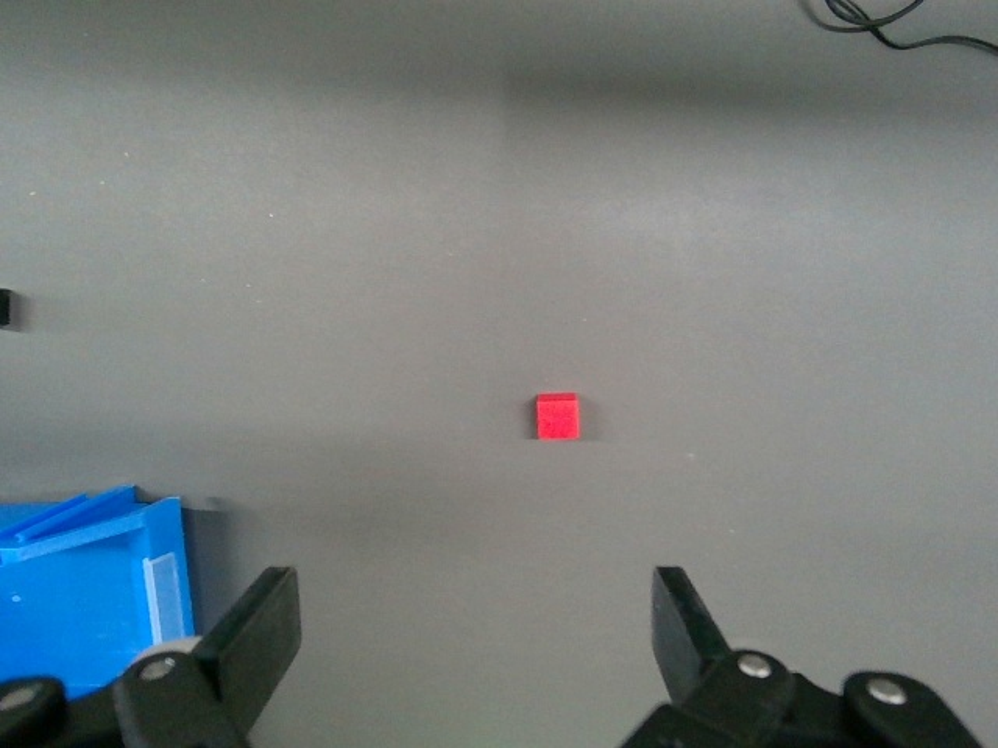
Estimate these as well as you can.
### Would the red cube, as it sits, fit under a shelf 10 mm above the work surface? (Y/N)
N

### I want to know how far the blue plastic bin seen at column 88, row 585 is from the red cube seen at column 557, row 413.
518 mm

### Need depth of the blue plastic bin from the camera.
620 mm

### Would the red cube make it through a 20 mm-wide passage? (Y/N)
N

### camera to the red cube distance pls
559 mm

